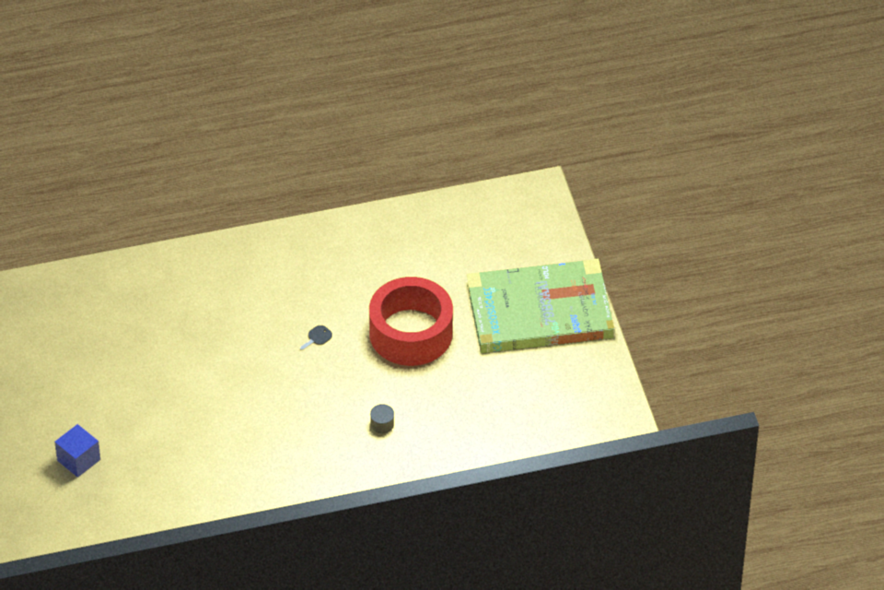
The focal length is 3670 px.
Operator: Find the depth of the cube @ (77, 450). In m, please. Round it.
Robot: 4.5m
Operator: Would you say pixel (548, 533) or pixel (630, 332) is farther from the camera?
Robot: Pixel (630, 332)
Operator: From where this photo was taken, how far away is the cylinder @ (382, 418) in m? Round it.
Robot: 4.5m
